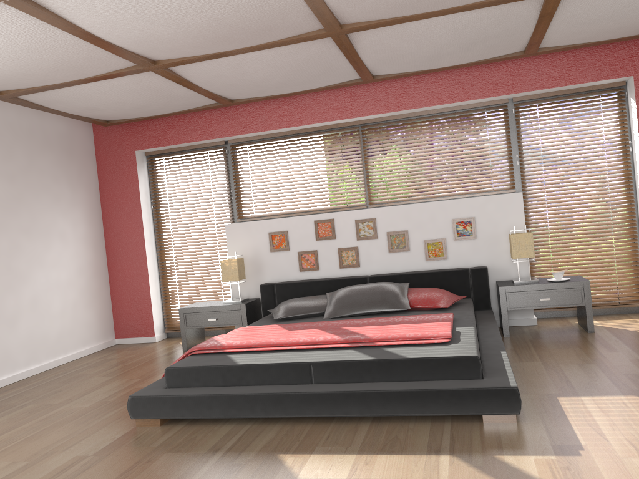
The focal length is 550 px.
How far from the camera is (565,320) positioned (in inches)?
198

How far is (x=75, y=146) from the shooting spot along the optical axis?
584 centimetres

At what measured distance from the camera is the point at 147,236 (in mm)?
6099

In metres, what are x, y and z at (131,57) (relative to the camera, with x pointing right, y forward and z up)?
(-1.29, 3.81, 1.26)

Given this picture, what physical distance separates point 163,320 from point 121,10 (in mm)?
3954

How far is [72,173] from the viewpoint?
575cm

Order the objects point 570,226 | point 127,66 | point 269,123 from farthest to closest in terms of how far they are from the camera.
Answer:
point 269,123 → point 570,226 → point 127,66

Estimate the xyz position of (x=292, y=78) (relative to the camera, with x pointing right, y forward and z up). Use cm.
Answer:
(-22, 462, 134)

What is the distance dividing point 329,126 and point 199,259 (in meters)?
2.02

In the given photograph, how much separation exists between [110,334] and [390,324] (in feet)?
11.8

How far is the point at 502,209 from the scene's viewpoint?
5.01m

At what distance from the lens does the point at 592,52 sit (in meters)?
4.86

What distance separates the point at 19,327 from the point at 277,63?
10.6 feet

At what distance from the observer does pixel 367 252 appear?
17.5ft

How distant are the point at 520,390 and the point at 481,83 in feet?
9.84

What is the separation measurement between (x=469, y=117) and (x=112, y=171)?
151 inches

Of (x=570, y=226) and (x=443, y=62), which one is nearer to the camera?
(x=443, y=62)

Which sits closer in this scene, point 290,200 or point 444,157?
point 444,157

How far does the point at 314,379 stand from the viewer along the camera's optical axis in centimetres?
311

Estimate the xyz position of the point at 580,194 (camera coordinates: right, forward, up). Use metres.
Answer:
(2.40, 5.11, 0.41)

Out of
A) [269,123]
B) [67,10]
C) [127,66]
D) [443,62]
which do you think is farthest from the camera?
[269,123]

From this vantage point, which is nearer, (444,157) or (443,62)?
(443,62)

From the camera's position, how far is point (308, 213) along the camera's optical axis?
5.73 m
